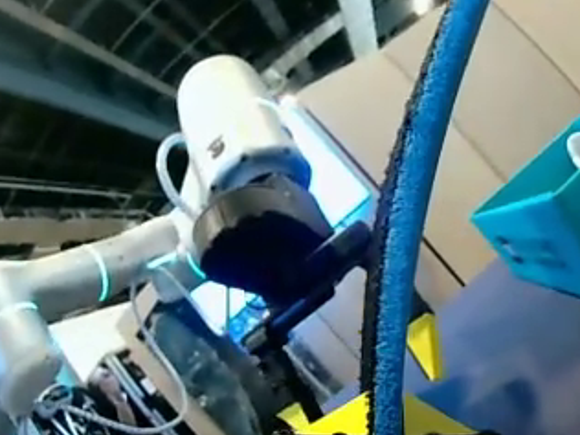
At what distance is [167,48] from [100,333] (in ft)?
11.877

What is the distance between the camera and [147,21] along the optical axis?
13.659 feet

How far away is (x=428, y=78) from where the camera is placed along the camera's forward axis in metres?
0.067

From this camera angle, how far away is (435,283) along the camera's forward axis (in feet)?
5.952

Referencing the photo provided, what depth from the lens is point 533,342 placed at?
36.7cm

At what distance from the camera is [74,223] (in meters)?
5.846

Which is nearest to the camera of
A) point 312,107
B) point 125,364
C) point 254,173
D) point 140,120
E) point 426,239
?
point 254,173

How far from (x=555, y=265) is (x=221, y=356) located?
2407mm

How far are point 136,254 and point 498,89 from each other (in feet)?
7.069

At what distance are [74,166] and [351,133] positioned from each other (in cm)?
480.9

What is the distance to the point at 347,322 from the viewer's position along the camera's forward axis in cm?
209.9

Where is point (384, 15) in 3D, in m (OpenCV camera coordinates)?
(1.376, -3.415, 5.724)

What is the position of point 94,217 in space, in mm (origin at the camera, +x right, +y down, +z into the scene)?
(-3523, -75, 6280)

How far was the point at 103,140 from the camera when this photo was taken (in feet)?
17.200

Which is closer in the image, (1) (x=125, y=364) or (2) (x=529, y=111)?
(2) (x=529, y=111)

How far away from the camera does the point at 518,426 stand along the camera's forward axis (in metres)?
0.263

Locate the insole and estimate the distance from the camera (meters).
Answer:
[417,169], 0.068 meters

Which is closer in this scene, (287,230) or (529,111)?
(287,230)
